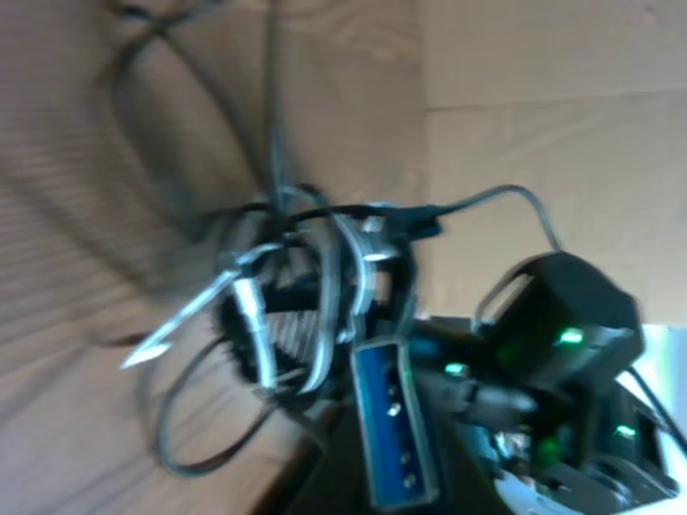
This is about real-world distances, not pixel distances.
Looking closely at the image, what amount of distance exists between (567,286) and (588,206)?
2.089ft

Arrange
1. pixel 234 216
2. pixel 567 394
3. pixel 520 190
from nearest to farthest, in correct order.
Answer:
pixel 567 394
pixel 234 216
pixel 520 190

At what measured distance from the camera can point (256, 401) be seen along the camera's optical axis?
385 mm

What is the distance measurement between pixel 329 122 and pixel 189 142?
214 millimetres

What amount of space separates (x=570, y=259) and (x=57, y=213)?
0.255m

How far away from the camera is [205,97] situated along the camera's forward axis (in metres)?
0.316

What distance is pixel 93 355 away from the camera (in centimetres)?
24.7

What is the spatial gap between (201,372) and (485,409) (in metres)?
0.188

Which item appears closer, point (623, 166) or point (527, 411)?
point (527, 411)

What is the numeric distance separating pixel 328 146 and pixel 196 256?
0.226m

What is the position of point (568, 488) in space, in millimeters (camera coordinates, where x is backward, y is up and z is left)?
(-243, -127, -124)

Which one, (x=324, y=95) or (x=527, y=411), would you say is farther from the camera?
(x=324, y=95)

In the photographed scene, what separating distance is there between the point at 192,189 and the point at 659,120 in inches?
28.69

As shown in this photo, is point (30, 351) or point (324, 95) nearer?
point (30, 351)

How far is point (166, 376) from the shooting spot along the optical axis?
0.294m

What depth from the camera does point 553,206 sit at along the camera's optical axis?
789 millimetres

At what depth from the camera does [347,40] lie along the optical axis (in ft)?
1.719

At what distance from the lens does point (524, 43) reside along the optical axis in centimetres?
74.2

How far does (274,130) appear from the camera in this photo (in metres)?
0.395

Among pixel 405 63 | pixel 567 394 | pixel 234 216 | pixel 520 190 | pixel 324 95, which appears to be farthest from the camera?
pixel 520 190

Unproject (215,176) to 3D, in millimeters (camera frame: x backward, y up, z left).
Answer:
(-328, 56, 87)

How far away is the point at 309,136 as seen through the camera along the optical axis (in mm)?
451

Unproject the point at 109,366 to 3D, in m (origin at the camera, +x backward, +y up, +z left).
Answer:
(-0.256, -0.058, 0.123)
